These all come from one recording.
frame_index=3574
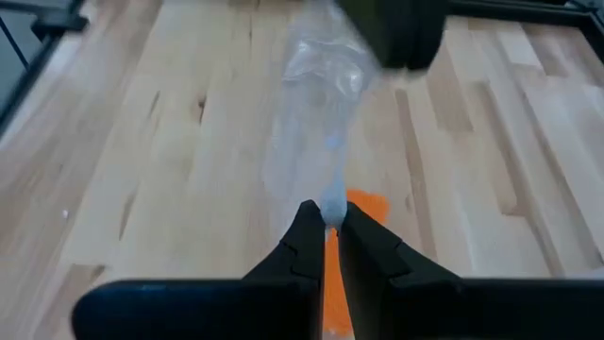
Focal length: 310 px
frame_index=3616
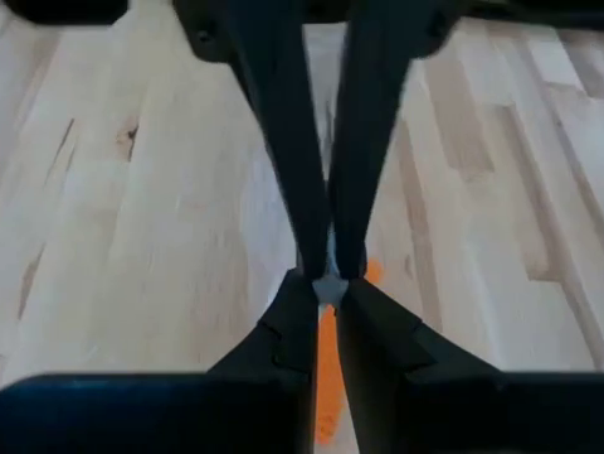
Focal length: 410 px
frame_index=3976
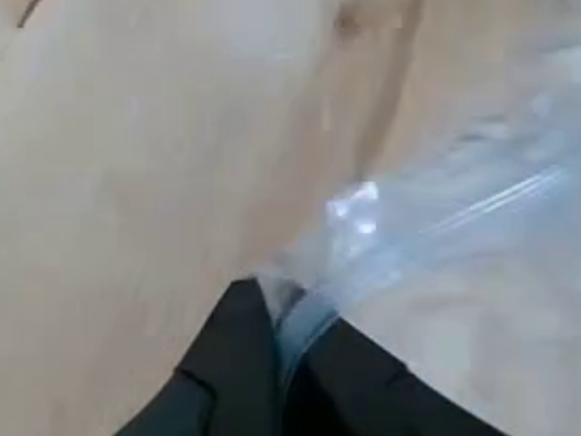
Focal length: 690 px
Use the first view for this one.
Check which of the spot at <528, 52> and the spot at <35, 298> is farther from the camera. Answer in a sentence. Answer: I think the spot at <528, 52>.
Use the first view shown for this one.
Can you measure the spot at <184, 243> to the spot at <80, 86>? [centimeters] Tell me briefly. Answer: About 22.1 centimetres.
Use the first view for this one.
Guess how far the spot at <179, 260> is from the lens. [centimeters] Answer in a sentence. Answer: The camera is 25.1 centimetres from the spot at <179, 260>.
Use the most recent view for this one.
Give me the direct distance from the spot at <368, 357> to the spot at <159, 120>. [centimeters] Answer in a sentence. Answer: They're about 15.6 centimetres apart.
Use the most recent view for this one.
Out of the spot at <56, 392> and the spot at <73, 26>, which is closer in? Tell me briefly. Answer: Looks like the spot at <56, 392>.
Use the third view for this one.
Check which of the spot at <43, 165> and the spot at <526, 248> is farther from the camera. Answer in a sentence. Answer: The more distant is the spot at <526, 248>.
